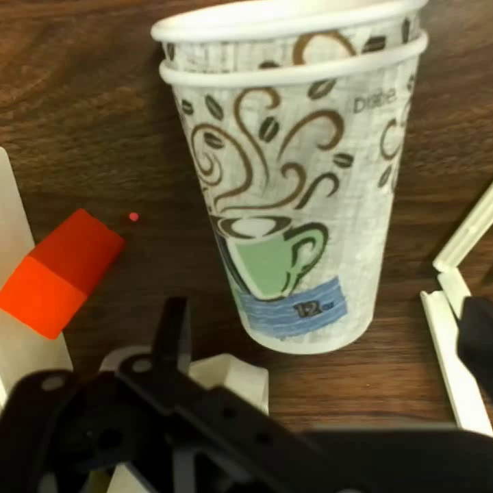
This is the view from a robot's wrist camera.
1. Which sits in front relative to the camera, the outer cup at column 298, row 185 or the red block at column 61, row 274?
the outer cup
